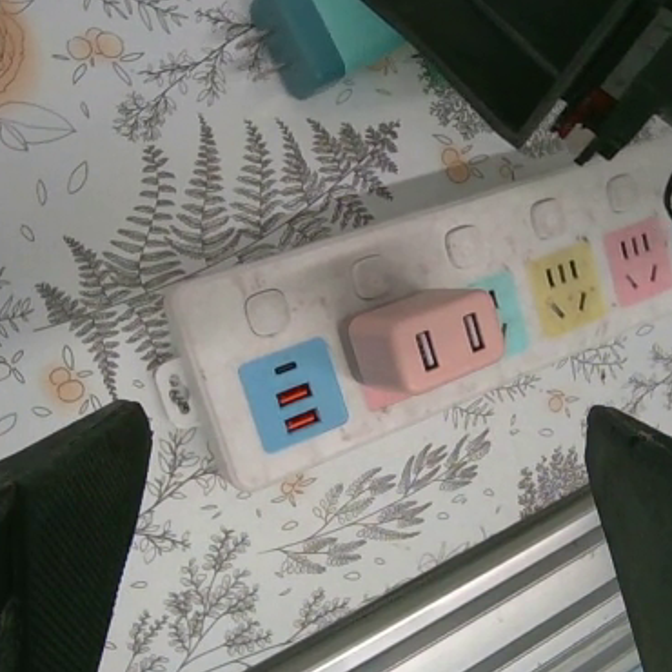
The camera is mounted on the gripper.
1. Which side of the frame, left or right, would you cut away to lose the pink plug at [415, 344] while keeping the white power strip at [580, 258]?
left
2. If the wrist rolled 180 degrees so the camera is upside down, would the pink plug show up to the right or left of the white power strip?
right
